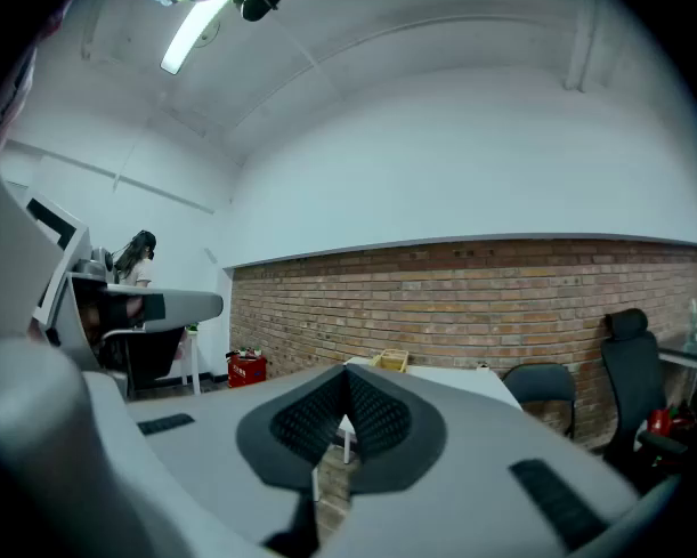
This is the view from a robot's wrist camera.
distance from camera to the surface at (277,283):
1.45 meters.
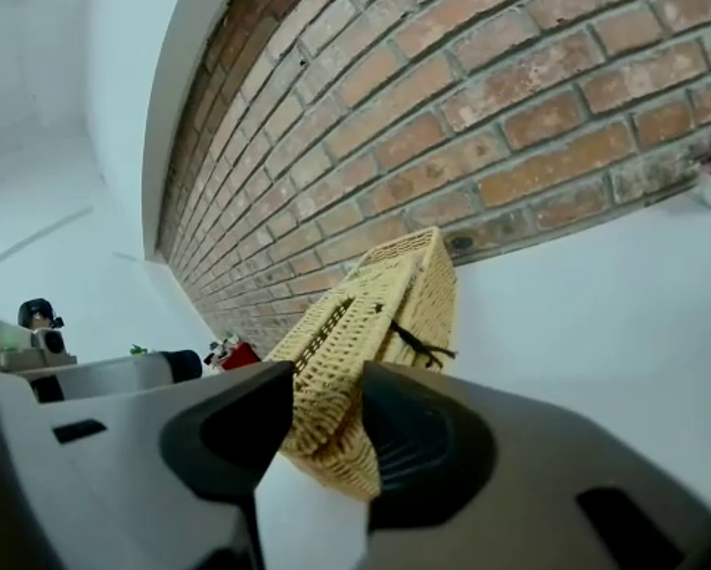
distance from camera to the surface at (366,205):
0.37 meters.
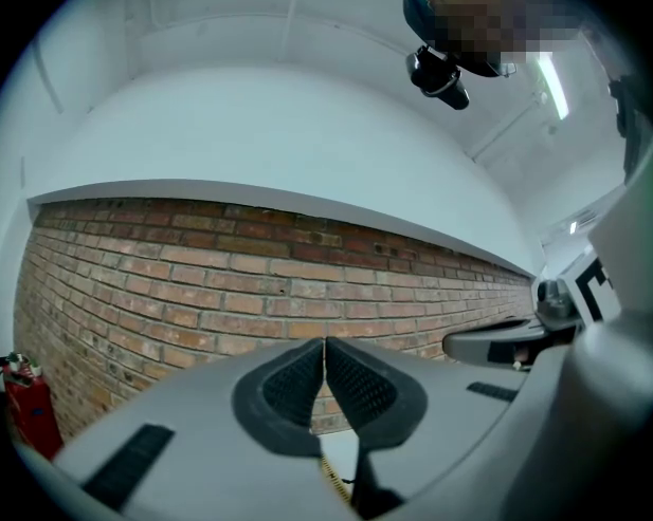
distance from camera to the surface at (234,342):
0.35 meters.
